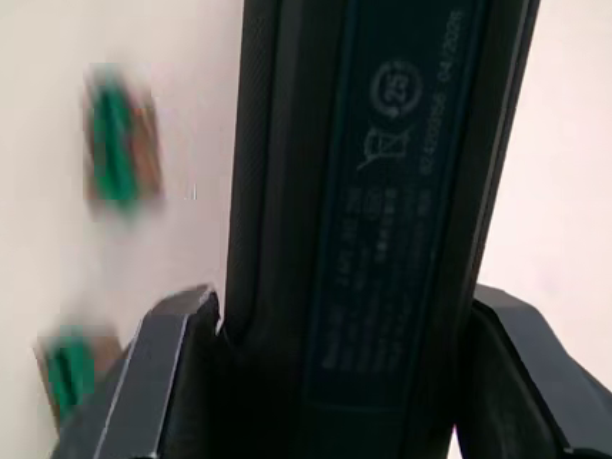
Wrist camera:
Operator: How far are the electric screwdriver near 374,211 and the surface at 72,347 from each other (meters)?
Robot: 0.152
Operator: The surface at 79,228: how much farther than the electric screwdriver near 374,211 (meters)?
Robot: 0.137
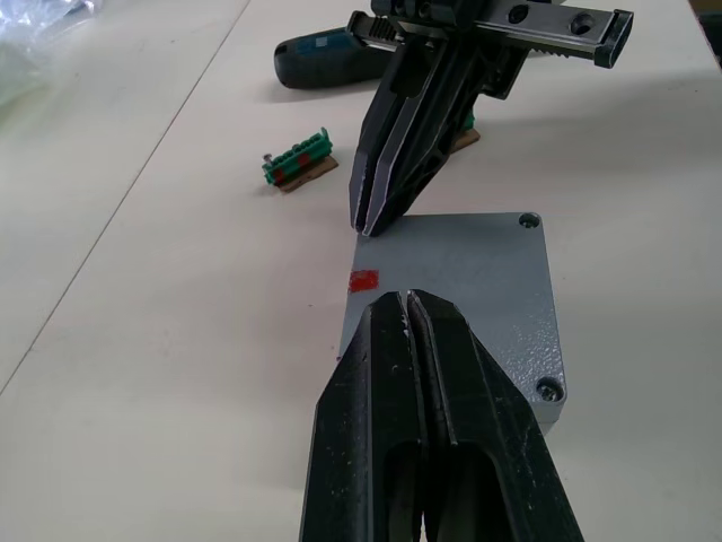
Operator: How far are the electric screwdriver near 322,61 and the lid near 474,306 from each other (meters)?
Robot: 0.248
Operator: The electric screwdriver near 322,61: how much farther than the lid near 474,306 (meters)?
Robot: 0.173
